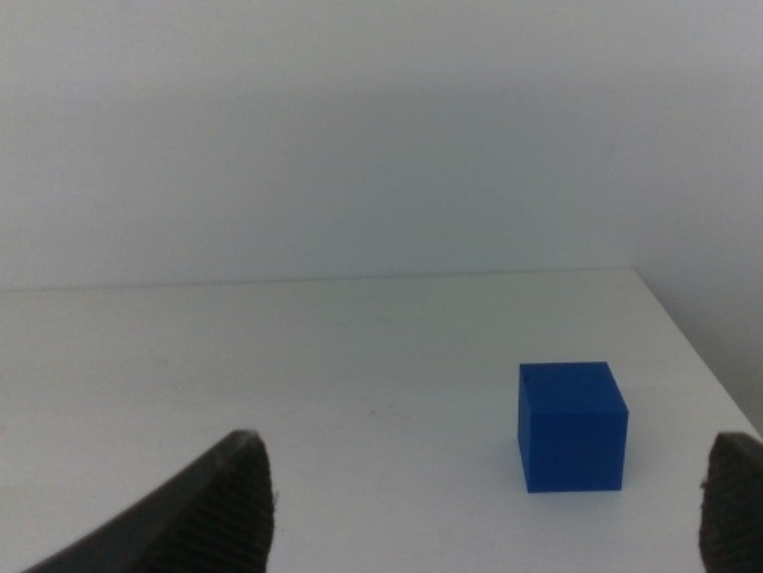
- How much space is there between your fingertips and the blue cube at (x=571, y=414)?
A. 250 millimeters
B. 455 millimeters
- A
